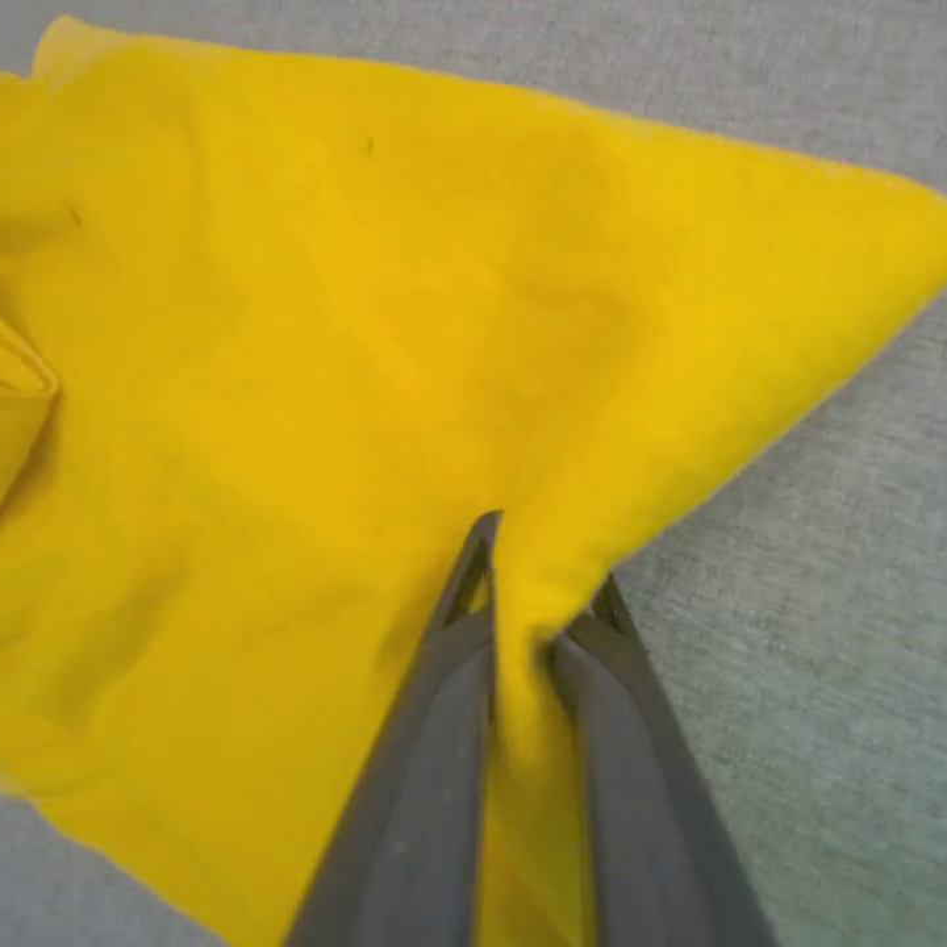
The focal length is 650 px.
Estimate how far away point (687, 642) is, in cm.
10.5
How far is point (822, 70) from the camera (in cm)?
12.2
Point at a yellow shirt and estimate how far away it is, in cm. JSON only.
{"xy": [295, 393], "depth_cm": 12.9}
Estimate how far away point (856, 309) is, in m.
0.101
